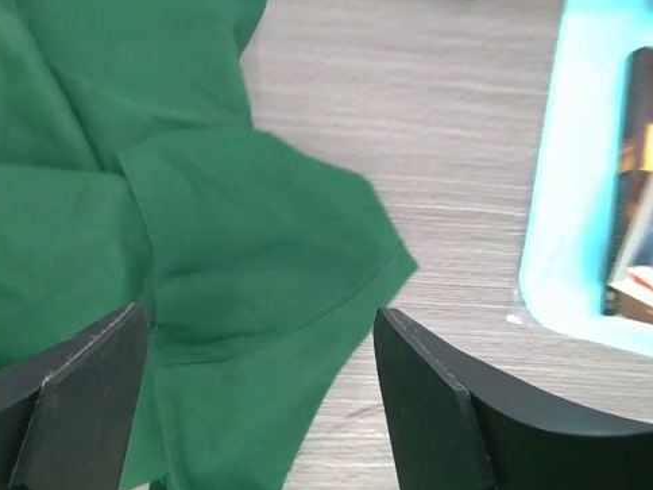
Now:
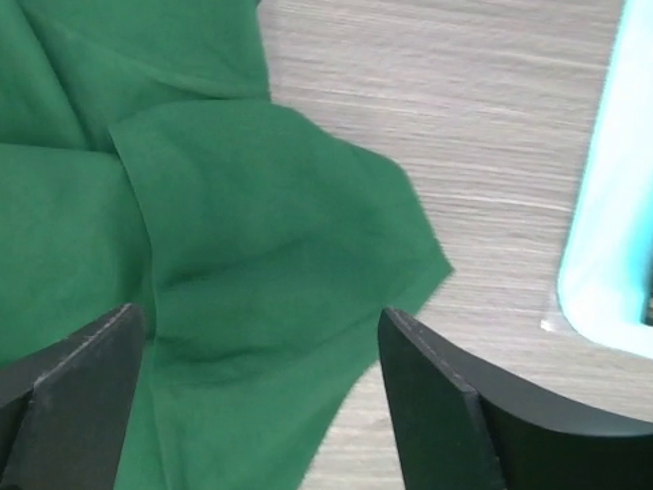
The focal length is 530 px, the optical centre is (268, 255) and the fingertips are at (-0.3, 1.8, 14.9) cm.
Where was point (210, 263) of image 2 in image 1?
[202, 260]
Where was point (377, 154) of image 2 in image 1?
[345, 169]
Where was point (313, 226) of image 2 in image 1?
[291, 229]
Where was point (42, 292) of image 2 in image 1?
[59, 290]
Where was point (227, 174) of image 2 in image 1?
[216, 188]
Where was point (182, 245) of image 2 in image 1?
[178, 245]
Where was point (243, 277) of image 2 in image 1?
[231, 272]
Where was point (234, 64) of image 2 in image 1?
[221, 100]
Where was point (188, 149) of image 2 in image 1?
[182, 168]
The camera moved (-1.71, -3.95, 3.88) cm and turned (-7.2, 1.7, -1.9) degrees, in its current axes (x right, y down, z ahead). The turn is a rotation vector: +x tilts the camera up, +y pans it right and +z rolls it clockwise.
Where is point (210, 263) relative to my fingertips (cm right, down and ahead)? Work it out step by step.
Match in image 1: (202, 260)
Lens distortion: small
Corrected for the turn = (202, 260) rotated by (7.2, -1.7, 1.9) degrees = (186, 191)
Shift in y = 191 - 263 = -72 px
Pixels from centre = 191 - 255 = -64 px
Depth = (focal length * move down - pixels from centre * move ahead) / shift = (530 * (-3.95) - (-64) * 3.88) / (-72) = (-2093.5 - (-248.32)) / (-72) = -1845.18 / (-72) = 25.6 cm
Right of the camera = (x - centre x) * depth / focal length = (210 - 268) * 25.6 / 530 = -2.8 cm
Down from the camera = (y - centre y) * depth / focal length = (263 - 255) * 25.6 / 530 = 0.4 cm
Offset = (right, down, depth) - fingertips = (-2.8, 0.4, 25.6) - (-0.3, 1.8, 14.9) = (-2.5, -1.4, 10.7) cm
Between the fingers? no
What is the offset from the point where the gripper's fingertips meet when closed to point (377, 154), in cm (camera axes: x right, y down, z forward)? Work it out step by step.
Match in image 1: (345, 169)
Lens distortion: small
Corrected for the turn = (345, 169) rotated by (7.2, -1.7, 1.9) degrees = (335, 102)
Shift in y = 102 - 154 = -52 px
Pixels from centre = 102 - 255 = -153 px
Depth = (focal length * move down - pixels from centre * move ahead) / shift = (530 * (-3.95) - (-153) * 3.88) / (-52) = (-2093.5 - (-593.64)) / (-52) = -1499.86 / (-52) = 28.8 cm
Right of the camera = (x - centre x) * depth / focal length = (377 - 268) * 28.8 / 530 = 5.9 cm
Down from the camera = (y - centre y) * depth / focal length = (154 - 255) * 28.8 / 530 = -5.5 cm
Offset = (right, down, depth) - fingertips = (5.9, -5.5, 28.8) - (-0.3, 1.8, 14.9) = (6.2, -7.3, 13.9) cm
Between the fingers? no
